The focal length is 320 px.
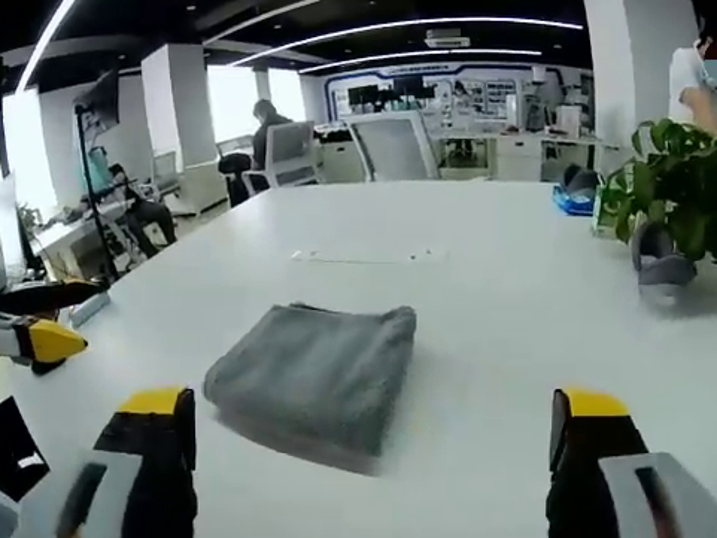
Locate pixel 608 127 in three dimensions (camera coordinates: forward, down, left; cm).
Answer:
(227.1, -144.6, -262.7)

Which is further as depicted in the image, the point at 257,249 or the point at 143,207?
the point at 143,207

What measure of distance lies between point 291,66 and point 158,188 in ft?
14.007

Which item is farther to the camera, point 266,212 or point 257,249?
point 266,212

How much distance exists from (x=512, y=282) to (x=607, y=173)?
3.146 m

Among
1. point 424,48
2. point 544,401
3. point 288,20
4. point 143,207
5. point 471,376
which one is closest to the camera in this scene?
point 544,401

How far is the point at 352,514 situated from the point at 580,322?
1.152 feet

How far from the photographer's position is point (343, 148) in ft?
9.121

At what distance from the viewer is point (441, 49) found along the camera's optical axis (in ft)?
17.684

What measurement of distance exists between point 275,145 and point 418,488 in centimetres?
235.9

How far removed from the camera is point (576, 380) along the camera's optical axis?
26.2cm

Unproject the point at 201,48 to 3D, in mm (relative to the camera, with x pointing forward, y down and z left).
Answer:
(3548, -3374, 2456)

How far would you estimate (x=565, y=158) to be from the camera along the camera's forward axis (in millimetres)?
3057

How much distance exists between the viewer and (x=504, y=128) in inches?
100.28

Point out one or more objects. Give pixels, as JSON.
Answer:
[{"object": "plant", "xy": [687, 203]}]

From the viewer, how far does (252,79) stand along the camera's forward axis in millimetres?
5185

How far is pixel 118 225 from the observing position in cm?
185.9

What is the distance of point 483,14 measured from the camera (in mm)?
3582
